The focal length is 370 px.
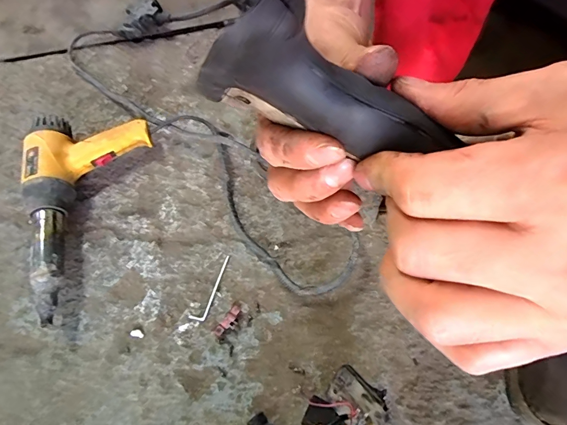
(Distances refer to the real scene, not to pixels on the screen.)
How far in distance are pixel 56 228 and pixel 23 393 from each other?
18.3 centimetres

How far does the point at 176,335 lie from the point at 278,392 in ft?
0.443

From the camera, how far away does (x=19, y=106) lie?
64.1 centimetres

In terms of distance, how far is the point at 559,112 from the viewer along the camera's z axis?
12.2cm

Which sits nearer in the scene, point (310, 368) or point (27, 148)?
point (310, 368)

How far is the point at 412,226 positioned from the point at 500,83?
0.070 m

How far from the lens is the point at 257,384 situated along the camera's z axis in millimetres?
404

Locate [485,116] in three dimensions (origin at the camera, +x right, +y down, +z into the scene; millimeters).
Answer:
(80, -38, 140)

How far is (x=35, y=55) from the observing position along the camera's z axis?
2.353 feet

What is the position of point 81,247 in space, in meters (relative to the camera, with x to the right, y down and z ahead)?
(-0.262, 0.046, 0.505)

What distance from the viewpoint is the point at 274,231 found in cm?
49.6

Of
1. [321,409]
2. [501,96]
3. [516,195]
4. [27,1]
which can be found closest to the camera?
[516,195]

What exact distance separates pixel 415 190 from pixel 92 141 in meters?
0.525

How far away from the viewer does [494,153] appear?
0.360ft

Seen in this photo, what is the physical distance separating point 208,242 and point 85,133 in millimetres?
293

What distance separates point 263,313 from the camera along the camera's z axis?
44.3 centimetres

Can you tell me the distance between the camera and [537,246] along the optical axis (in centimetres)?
10.4

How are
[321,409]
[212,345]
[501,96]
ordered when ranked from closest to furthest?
[501,96] < [321,409] < [212,345]

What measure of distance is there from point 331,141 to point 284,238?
13.41 inches

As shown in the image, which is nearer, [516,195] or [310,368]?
[516,195]

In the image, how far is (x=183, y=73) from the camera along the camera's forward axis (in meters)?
0.666

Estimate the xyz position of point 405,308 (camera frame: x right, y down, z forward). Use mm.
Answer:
(44, 35, 130)
